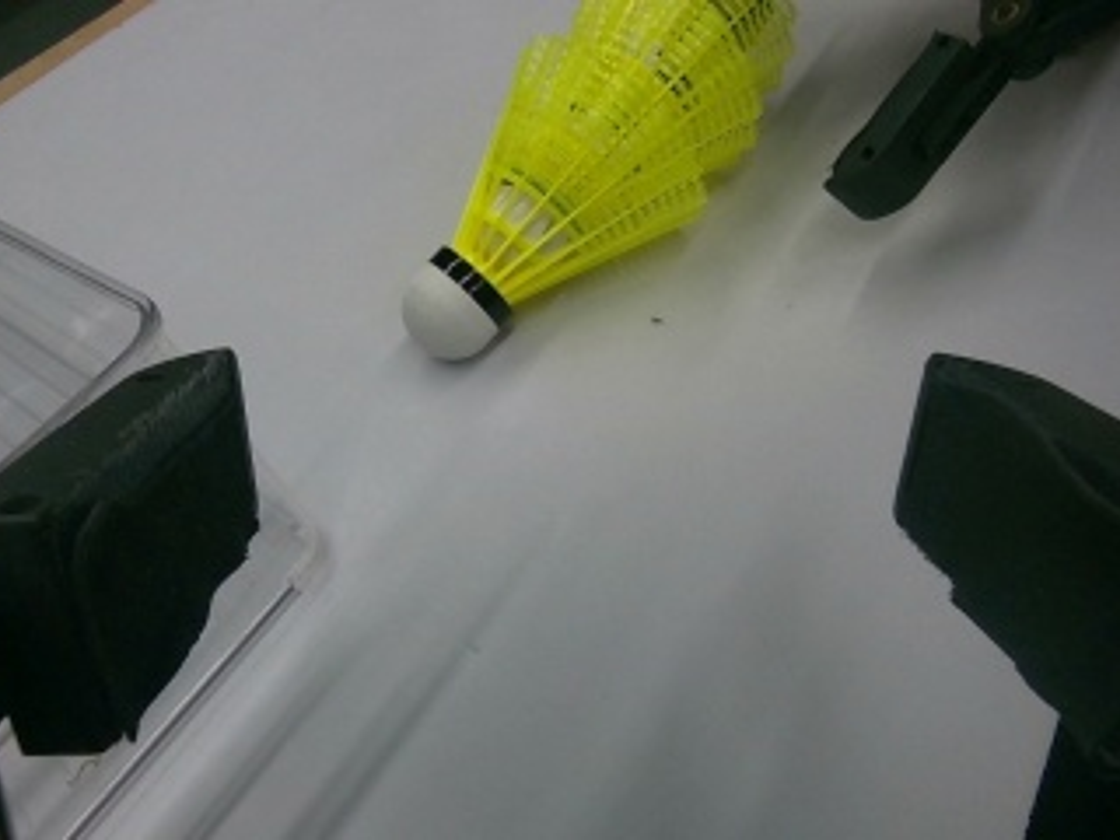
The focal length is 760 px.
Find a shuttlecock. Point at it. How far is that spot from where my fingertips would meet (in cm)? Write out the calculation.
Where the fingertips would meet: at (558, 387), depth: about 10.8 cm
Shuttlecock: at (635, 96), depth: about 20.3 cm
Forward = object depth - fingertip depth = 20.3 - 10.8 = 9.5 cm
Right of the fingertips: about 2.5 cm
Down from the fingertips: about -8.2 cm
Total distance = sqrt(forward^2 + right^2 + down^2) = sqrt(9.5^2 + 2.5^2 + (-8.2)^2) = 12.8 cm
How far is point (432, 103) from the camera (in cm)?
30.7
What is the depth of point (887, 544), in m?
0.156
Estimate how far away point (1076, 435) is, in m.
0.070
